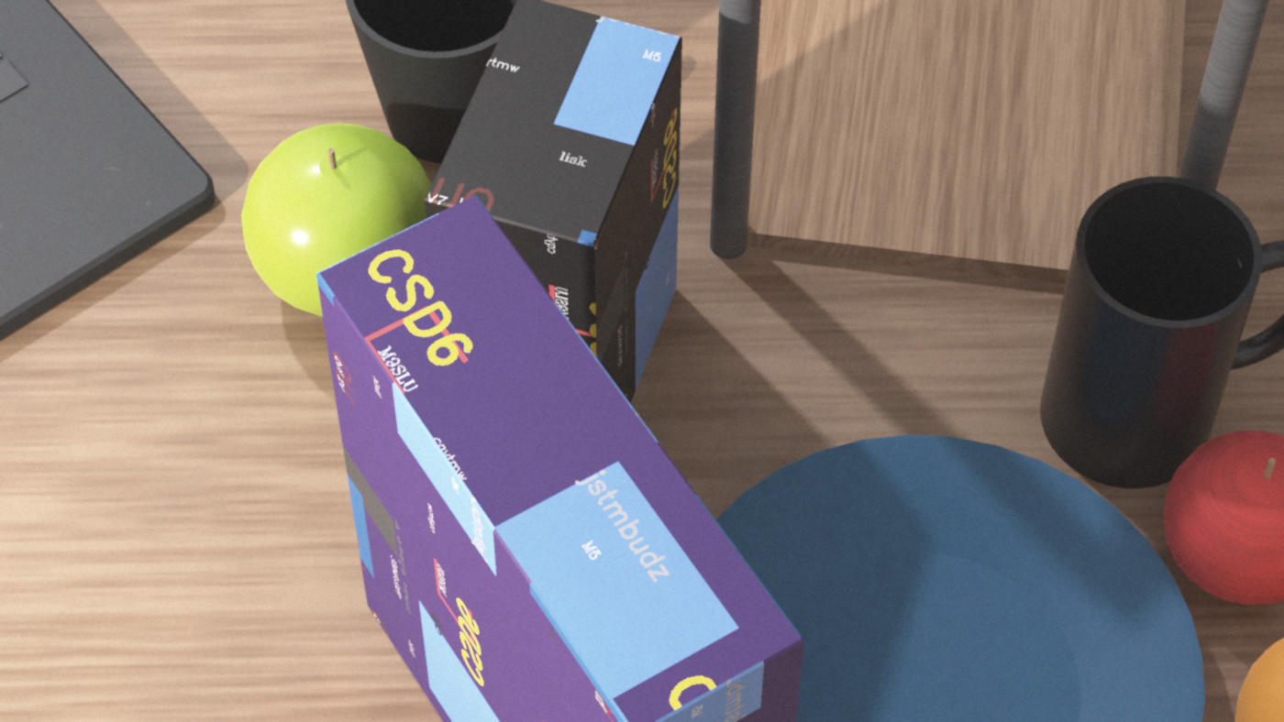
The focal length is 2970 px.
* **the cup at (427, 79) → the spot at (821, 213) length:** 16.4 cm
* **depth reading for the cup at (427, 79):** 113.5 cm
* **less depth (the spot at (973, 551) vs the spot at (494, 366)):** the spot at (494, 366)
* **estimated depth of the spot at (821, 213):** 117.0 cm
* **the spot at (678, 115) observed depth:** 106.5 cm
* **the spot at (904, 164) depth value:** 118.4 cm
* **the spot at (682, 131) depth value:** 120.4 cm
